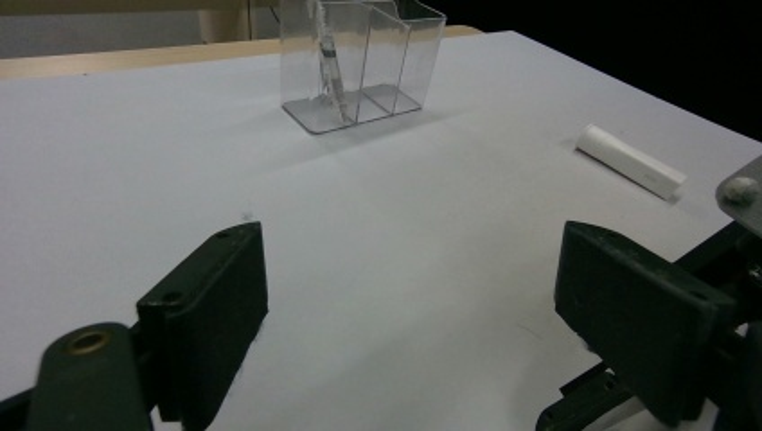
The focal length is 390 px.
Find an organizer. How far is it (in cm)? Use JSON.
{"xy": [360, 45], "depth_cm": 28.7}
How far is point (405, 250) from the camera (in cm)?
23.8
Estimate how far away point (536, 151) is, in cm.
35.7
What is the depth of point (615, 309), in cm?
7.7
